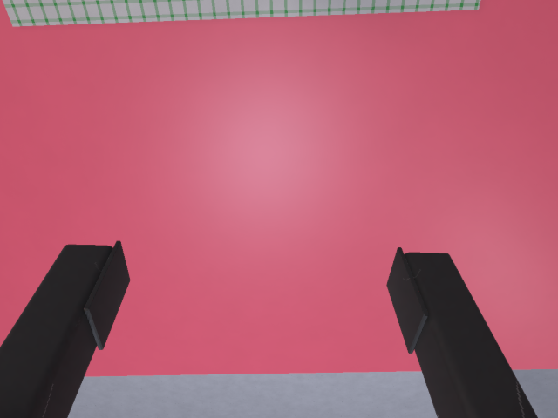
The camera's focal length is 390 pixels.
What is the lateral distance, with direction, from the gripper tips to pixel x=105, y=77? Round it. Answer in a sentence. The sideways correction needed to align the end effector with pixel x=105, y=77 is 17 centimetres left.
Looking at the image, how far left or right of the fingertips is pixel x=101, y=25? Round it. Answer in a sentence. The side offset from the fingertips to pixel x=101, y=25 works out to 16 centimetres left.
What's the sideways correction so the jaws line up with pixel x=474, y=40? Round it. Answer in a sentence. The left/right gap between the gripper fingers and pixel x=474, y=40 measures 20 centimetres right.
